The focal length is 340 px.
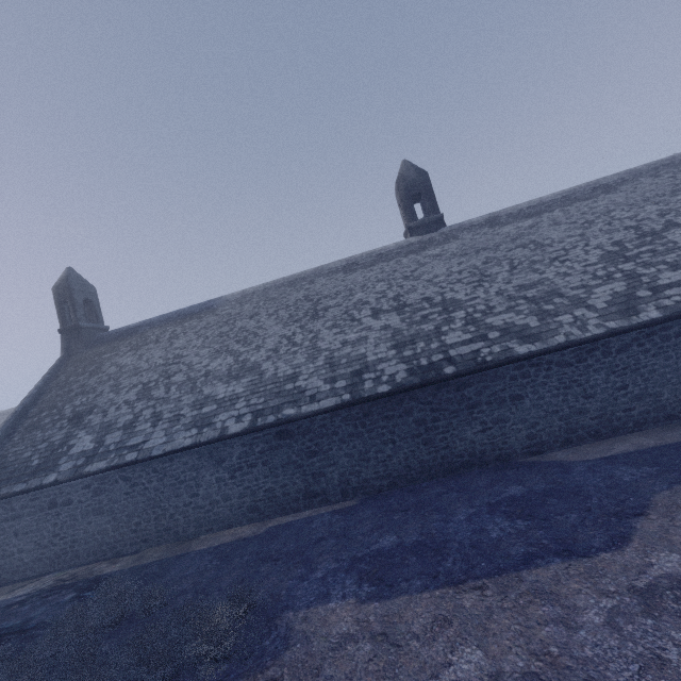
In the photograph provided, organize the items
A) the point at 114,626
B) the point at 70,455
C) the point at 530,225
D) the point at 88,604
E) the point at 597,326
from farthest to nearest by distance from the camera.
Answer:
the point at 530,225 > the point at 70,455 > the point at 597,326 > the point at 88,604 > the point at 114,626

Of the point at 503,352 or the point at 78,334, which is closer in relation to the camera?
the point at 503,352

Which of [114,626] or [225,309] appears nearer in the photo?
[114,626]

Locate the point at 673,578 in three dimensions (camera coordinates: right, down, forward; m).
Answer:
(4.55, 3.25, 4.66)

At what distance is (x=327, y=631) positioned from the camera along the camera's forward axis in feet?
17.8

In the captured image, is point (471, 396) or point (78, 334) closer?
point (471, 396)

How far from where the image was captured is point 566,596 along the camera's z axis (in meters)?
4.85

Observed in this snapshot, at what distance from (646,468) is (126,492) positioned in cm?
1443

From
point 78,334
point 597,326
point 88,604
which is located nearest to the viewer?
point 88,604

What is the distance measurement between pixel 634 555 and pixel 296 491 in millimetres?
8035

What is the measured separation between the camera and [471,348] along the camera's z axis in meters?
10.5

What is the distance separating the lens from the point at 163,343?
15.9 m

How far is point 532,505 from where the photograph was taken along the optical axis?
7.32 m

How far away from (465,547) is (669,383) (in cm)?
783

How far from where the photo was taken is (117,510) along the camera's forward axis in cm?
1119

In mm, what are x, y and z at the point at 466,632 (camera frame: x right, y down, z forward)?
(1747, 4048, 4719)

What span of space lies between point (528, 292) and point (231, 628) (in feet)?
40.1

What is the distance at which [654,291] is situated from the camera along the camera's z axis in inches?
399

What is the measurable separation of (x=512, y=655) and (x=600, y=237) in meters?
13.9

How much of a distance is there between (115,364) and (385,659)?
15.9 metres

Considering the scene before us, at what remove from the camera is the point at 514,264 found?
13227mm

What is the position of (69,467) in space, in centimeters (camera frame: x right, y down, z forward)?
(-920, 432, 1157)

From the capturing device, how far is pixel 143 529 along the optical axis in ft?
36.3
